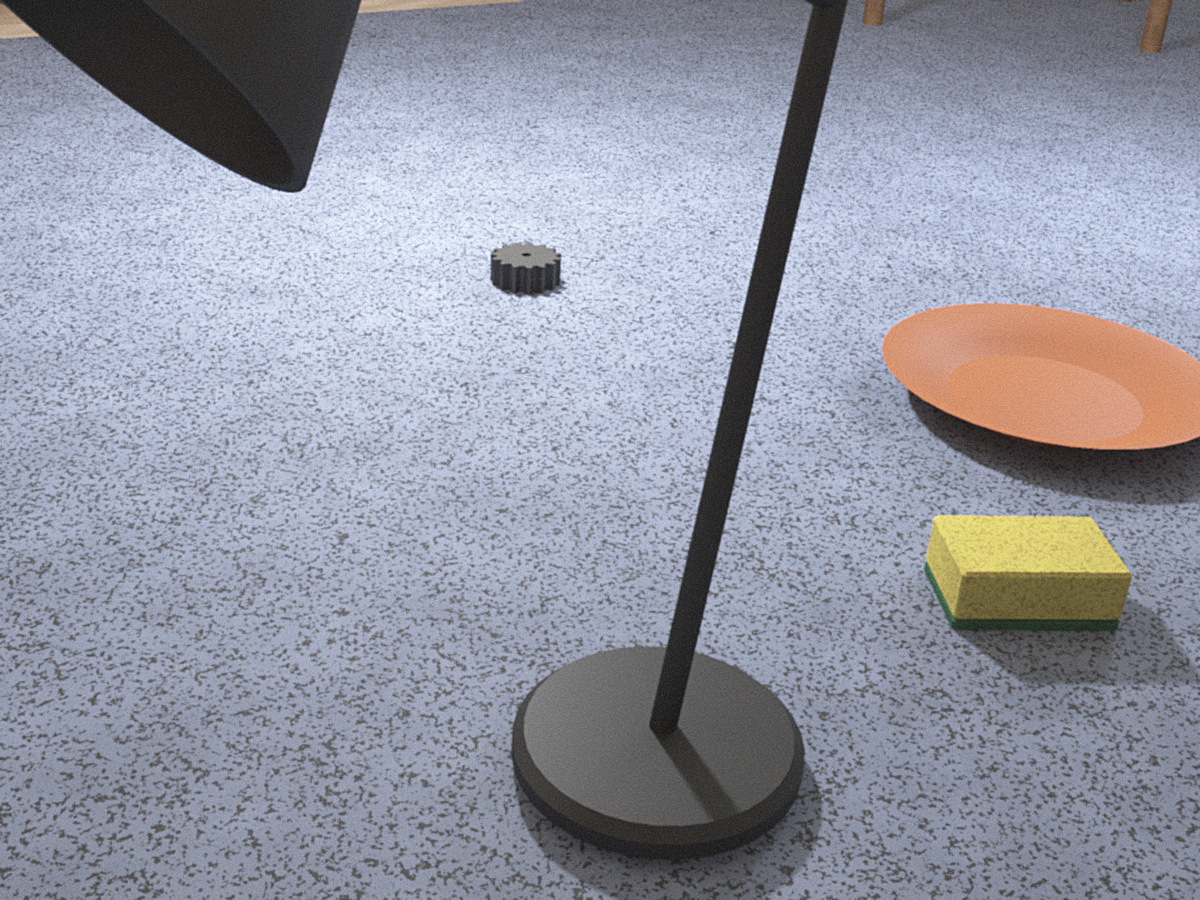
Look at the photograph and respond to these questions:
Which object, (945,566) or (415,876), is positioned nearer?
(415,876)

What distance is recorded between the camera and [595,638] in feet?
2.193

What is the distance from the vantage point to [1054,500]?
80.7cm

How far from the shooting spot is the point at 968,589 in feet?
2.218

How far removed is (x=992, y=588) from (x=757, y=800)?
194 mm

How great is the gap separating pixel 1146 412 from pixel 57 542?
0.669 m

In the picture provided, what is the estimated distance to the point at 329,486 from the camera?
2.562ft

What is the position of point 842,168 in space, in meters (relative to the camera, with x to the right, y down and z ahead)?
(0.238, -0.276, 1.359)

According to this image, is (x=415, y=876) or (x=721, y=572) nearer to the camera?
(x=415, y=876)

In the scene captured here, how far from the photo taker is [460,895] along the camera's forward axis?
52.3 cm

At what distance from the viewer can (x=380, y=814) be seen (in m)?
0.558

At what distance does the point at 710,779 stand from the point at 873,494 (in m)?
0.290

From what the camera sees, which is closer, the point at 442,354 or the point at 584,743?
the point at 584,743

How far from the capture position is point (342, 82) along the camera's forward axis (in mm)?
1550

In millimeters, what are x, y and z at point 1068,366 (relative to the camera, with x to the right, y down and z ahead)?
(326, -58, 964)

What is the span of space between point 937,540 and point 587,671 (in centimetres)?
20.9

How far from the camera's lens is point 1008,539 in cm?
70.1
